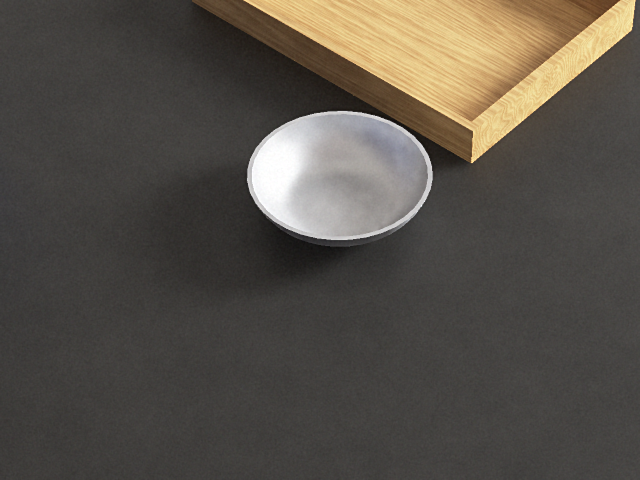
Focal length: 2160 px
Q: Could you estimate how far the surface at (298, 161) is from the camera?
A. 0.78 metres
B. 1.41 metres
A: B.
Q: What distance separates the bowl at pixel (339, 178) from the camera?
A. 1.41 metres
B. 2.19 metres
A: A.
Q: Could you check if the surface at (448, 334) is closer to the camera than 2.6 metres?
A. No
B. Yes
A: B.
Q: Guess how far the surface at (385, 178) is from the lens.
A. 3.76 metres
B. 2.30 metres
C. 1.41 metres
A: C.
